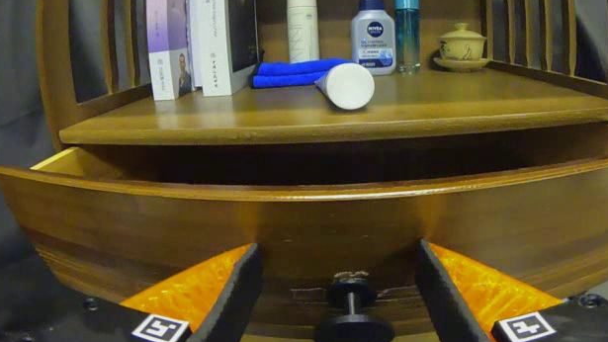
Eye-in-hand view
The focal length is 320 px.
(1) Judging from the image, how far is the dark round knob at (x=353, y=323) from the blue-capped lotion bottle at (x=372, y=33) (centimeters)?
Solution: 40.1 centimetres
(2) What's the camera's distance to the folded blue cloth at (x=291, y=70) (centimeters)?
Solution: 37.4 centimetres
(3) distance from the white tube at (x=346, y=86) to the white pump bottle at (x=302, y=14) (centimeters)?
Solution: 24.3 centimetres
